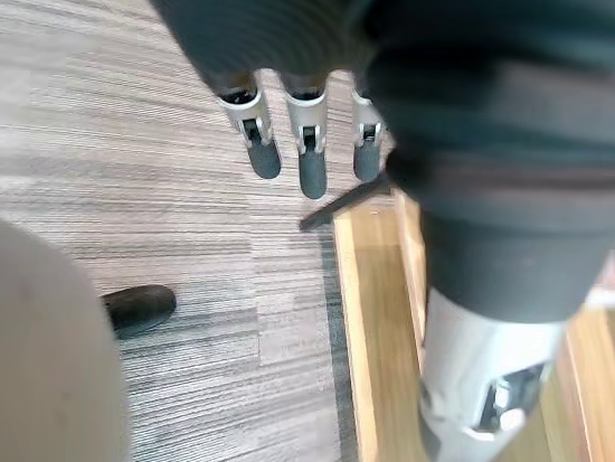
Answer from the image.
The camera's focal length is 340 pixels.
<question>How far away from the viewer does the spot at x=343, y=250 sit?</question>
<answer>57.3 centimetres.</answer>
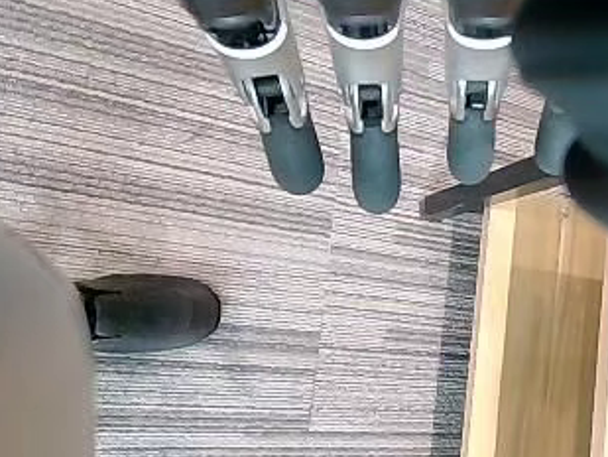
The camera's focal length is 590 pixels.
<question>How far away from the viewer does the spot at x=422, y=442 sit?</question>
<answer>59.3 centimetres.</answer>
